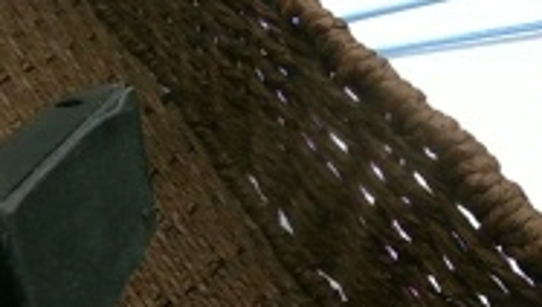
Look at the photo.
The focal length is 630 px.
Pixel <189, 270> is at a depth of 0.238 m.
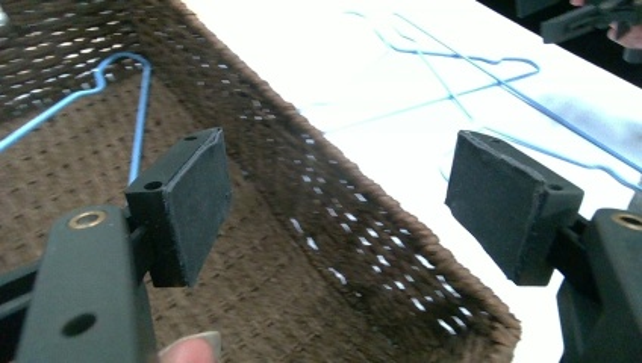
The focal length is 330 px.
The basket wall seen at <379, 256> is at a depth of 0.181 m.
